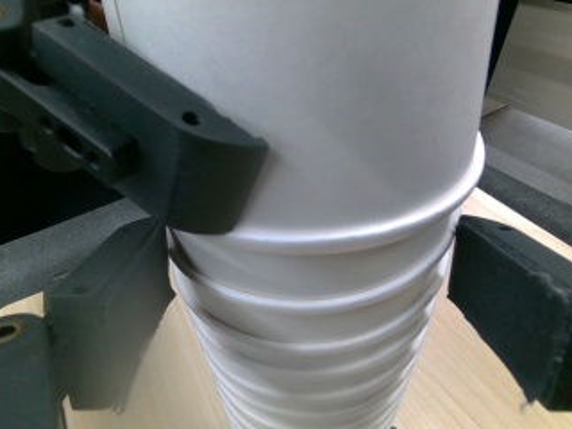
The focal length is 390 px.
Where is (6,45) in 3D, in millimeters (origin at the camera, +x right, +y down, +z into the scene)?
(-60, -36, 80)

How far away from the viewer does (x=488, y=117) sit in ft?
6.375

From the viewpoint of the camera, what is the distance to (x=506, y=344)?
0.270 feet

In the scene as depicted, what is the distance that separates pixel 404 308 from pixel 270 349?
32mm

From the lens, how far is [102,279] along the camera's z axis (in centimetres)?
6.9

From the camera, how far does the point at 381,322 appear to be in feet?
0.294

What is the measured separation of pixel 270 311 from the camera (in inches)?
3.22

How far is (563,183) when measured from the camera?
1.541 meters

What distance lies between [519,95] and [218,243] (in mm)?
1734

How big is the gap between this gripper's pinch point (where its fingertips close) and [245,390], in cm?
5.0

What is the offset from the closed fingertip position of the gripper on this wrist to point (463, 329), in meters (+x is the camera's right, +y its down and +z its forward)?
(0.161, 0.102, 0.256)

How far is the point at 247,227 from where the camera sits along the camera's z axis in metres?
0.070

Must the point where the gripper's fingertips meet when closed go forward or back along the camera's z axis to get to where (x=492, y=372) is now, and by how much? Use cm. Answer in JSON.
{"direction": "forward", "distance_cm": 22.4}

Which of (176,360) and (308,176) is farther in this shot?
(176,360)

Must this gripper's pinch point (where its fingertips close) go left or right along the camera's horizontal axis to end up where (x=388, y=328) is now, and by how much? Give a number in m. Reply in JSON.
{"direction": "right", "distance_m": 0.018}

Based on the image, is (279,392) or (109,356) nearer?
(109,356)

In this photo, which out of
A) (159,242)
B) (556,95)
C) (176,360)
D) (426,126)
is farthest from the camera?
(556,95)

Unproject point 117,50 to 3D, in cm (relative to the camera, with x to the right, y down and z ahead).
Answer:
(-3.4, -3.3, 7.7)

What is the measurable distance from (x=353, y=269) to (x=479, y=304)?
0.115 ft

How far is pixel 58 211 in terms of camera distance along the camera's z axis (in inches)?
51.57

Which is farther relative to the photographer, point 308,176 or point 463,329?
point 463,329

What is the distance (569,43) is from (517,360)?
1.615 meters

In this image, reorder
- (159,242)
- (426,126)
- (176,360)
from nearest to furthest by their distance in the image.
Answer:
(426,126), (159,242), (176,360)

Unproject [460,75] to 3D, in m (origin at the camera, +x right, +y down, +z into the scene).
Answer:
(0.028, -0.022, 0.063)

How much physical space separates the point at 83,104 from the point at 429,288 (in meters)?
0.088

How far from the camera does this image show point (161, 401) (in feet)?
1.104

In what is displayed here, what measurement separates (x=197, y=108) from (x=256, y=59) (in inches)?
0.67
